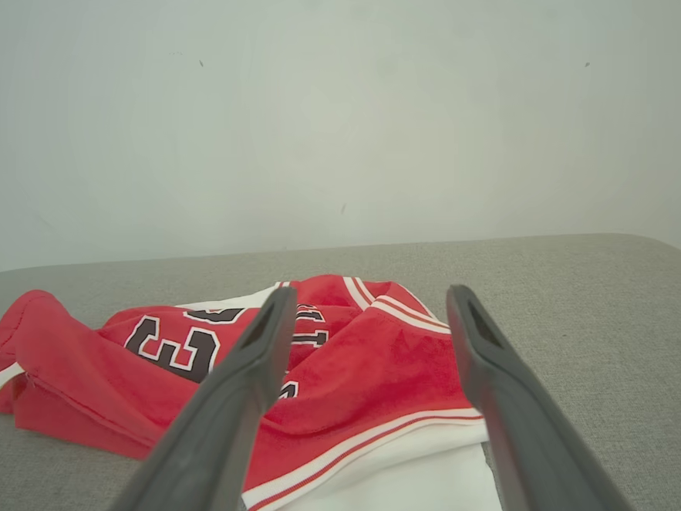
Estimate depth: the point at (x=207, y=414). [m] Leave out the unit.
0.072
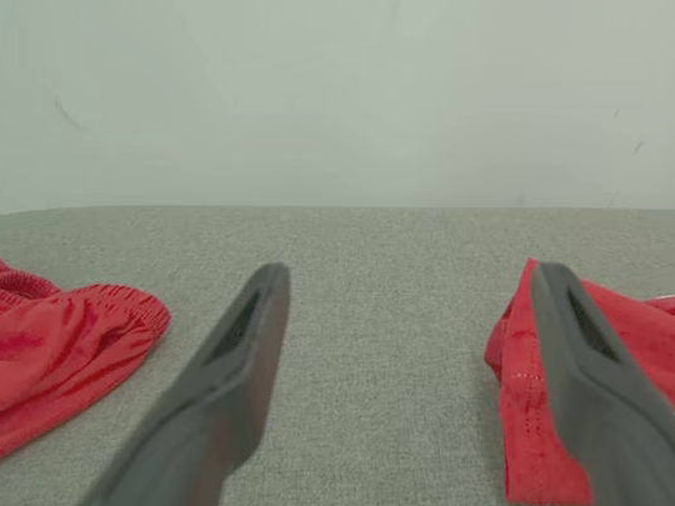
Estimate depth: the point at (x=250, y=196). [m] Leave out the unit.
0.633
